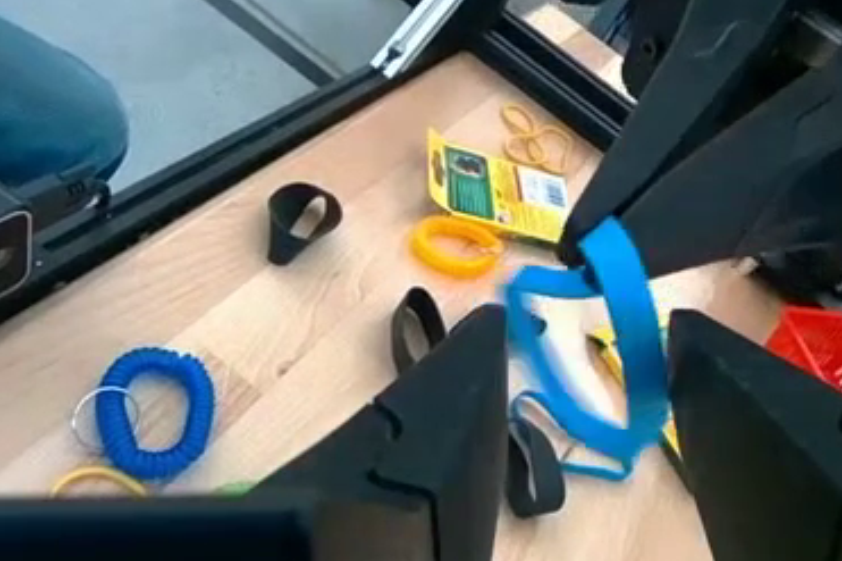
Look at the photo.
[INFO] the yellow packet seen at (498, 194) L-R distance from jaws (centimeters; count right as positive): -3
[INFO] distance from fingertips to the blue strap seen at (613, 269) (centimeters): 1
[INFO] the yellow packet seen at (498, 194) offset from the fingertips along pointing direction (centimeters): 37
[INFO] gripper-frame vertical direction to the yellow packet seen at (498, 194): down
